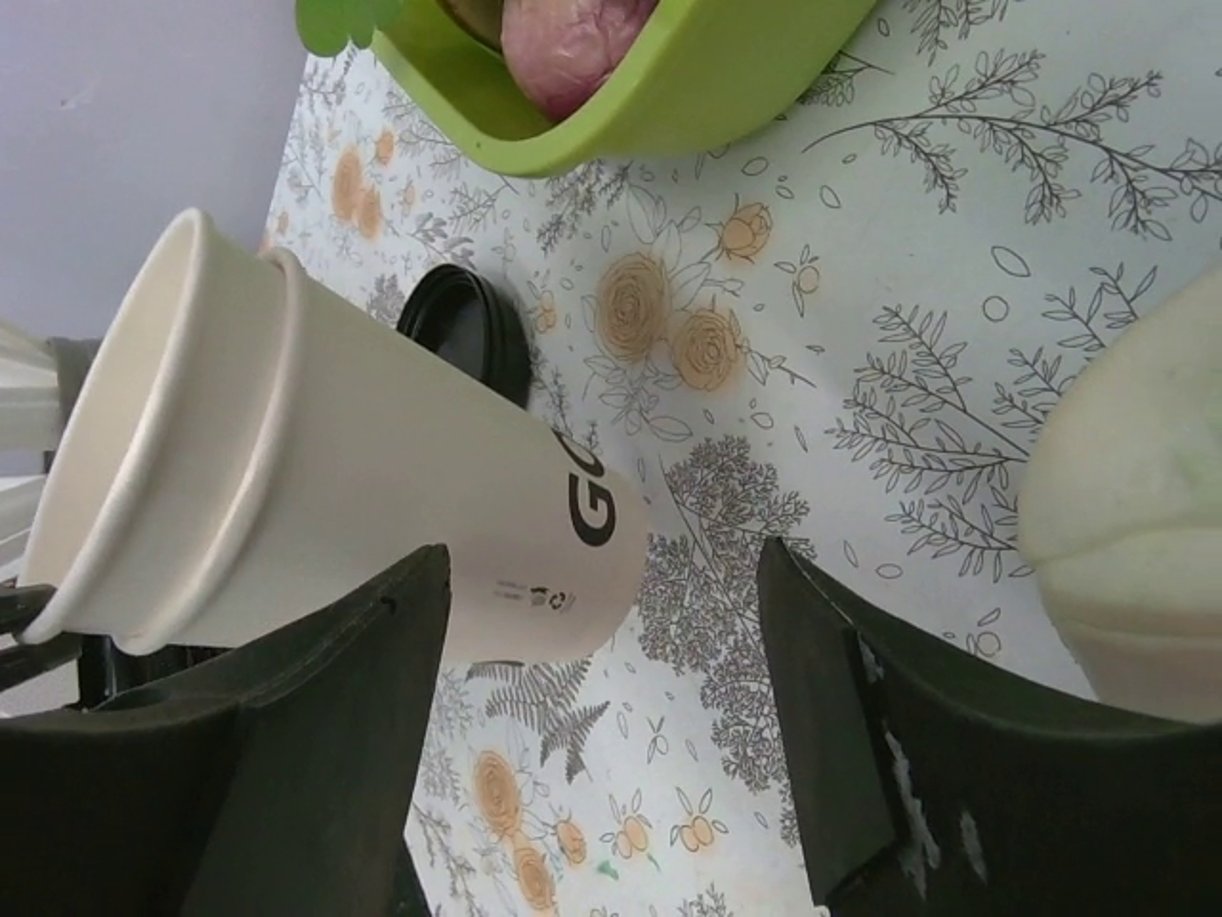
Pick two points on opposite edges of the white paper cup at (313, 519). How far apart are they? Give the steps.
Physical size ≈ 14.0 cm
Endpoints: (77, 409), (592, 649)
Size in pixels = √((592 − 77)² + (649 − 409)²) = 568 px
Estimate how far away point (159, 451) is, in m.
0.114
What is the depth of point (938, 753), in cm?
7.0
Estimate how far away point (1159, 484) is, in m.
0.097
